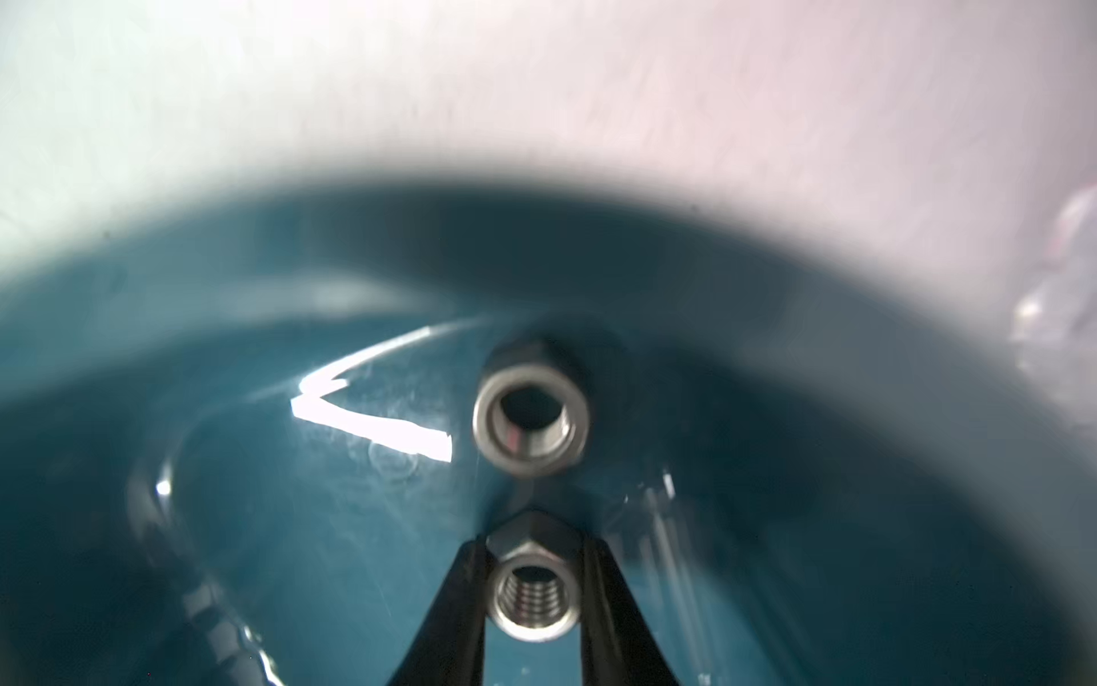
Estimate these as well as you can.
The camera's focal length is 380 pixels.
the silver nut at (535, 589) est. width	0.019 m
the silver nut at (535, 589) depth (from camera)	0.089 m
